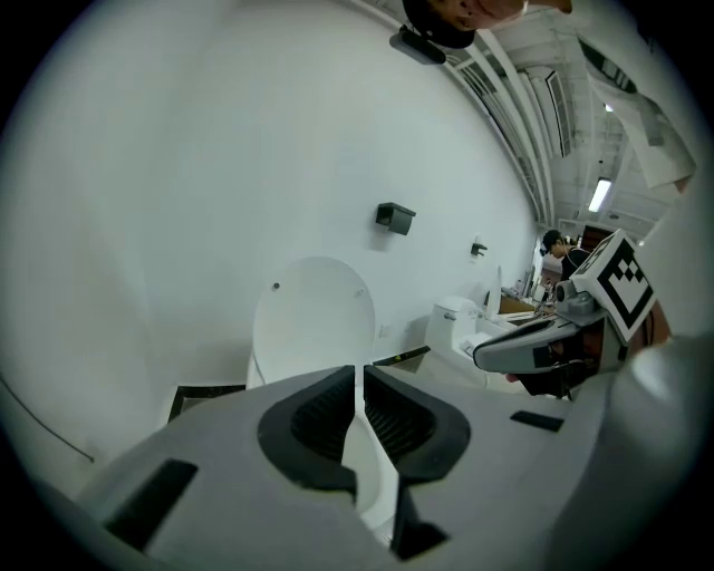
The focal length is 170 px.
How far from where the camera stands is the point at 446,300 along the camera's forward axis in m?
1.038

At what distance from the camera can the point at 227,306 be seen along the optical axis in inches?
24.15

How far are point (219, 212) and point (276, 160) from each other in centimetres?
29.7

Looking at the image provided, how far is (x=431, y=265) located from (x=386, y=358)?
76.5cm

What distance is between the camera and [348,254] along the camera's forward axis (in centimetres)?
81.4

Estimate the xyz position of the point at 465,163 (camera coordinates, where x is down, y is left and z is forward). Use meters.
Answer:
(-0.968, -0.878, 1.030)

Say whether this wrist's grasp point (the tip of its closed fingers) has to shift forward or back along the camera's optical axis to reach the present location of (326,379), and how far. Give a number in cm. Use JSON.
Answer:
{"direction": "back", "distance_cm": 2.8}

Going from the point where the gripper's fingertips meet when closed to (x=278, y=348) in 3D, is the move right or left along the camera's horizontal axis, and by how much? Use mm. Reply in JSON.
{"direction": "left", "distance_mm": 230}

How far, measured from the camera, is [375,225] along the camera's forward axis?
0.834 metres

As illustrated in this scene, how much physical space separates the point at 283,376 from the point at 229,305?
40.8 cm

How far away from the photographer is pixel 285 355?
1.488 feet

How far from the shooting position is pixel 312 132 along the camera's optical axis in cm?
55.4

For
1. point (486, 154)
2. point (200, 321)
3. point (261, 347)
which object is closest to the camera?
point (261, 347)

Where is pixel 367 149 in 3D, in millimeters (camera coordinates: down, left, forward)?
(-650, -58, 685)

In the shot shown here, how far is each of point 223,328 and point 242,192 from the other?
1.899 ft

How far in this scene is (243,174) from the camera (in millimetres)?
498

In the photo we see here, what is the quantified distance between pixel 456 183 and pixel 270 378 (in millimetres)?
1566

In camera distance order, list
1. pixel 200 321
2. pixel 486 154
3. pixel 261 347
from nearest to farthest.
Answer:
pixel 261 347, pixel 200 321, pixel 486 154

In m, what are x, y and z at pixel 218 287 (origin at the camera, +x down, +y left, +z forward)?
(0.011, 0.560, 0.576)

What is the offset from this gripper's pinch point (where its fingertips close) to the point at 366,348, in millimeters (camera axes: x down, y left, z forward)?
(160, -28, 428)

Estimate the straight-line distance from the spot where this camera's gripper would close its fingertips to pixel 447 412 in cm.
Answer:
6.6

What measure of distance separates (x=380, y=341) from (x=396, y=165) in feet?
3.580

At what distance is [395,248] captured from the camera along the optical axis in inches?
36.89

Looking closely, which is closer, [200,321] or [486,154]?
[200,321]

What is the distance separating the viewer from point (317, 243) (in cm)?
72.6

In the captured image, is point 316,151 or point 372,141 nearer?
point 316,151

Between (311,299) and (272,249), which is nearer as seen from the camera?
(311,299)
